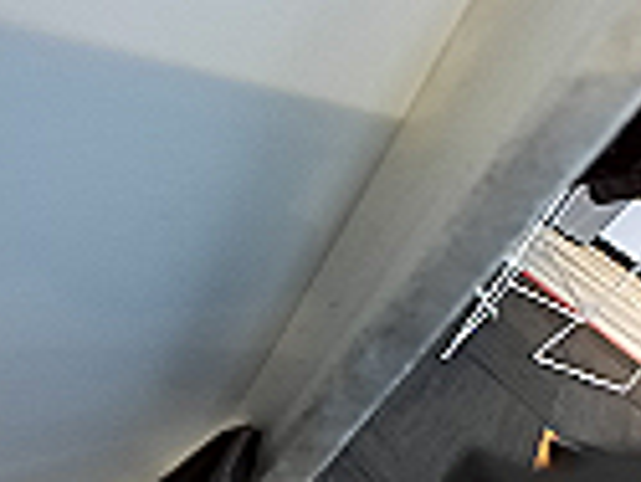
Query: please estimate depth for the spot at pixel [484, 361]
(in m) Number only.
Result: 1.8
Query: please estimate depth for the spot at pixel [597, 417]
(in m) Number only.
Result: 1.9
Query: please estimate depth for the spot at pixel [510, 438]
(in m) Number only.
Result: 1.6
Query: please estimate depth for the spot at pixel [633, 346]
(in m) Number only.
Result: 2.5
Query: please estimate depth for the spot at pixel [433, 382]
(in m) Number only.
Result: 1.6
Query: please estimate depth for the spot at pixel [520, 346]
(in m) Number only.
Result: 2.0
